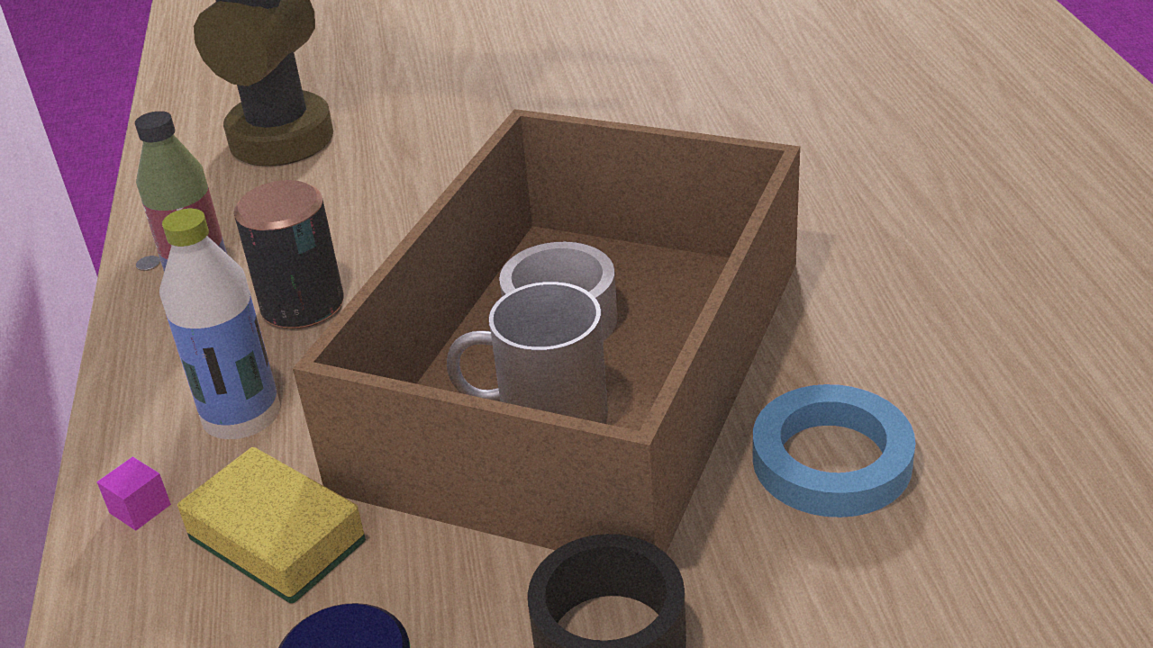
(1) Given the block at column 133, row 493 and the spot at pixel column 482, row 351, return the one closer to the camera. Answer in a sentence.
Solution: Of the two, the block at column 133, row 493 and the spot at pixel column 482, row 351, the one nearest the camera is the block at column 133, row 493.
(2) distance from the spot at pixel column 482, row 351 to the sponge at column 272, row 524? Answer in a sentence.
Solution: The vector from the spot at pixel column 482, row 351 to the sponge at column 272, row 524 has a length of 25.7 centimetres.
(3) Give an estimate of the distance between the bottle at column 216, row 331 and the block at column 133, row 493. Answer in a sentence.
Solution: The direct distance between the bottle at column 216, row 331 and the block at column 133, row 493 works out to 13.0 centimetres.
